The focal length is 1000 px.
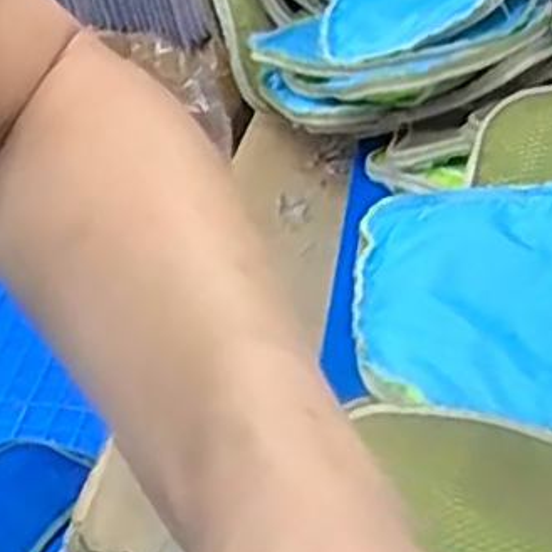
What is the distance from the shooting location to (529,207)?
51.7 centimetres

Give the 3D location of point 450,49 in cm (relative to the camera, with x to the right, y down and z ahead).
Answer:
(10.4, -13.5, 59.3)

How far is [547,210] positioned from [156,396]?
0.32 m

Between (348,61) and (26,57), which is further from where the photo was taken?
(348,61)

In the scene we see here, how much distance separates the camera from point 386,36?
65.5cm

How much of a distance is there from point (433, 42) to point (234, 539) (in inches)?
18.78

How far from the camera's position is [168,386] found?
0.24m

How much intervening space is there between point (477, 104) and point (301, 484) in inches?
17.18

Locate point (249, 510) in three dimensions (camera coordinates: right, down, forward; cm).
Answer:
(-0.5, 4.4, 19.3)

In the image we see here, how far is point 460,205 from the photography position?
1.741ft

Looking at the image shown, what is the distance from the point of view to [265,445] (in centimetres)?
20.6

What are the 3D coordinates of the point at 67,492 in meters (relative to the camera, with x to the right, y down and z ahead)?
(-0.171, 0.176, 0.834)

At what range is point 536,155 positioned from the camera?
568mm

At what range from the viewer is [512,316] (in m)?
0.48

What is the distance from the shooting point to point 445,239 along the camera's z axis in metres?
0.52

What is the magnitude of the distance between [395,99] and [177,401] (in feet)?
1.32

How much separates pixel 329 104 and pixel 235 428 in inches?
18.01

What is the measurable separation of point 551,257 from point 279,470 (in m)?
0.32

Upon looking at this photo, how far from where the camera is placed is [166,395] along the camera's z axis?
238mm
